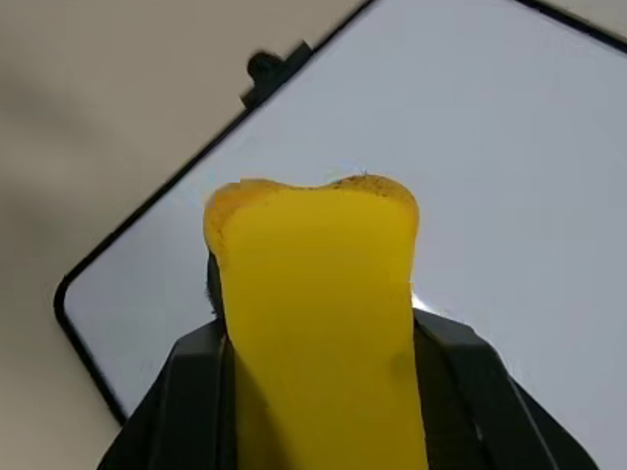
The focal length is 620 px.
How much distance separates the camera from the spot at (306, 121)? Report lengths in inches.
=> 9.2 inches
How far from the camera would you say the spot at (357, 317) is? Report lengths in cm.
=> 9.1 centimetres
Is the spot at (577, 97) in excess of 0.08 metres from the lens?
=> Yes
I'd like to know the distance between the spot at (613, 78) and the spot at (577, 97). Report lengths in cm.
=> 1.2 centimetres
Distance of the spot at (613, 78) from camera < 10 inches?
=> Yes
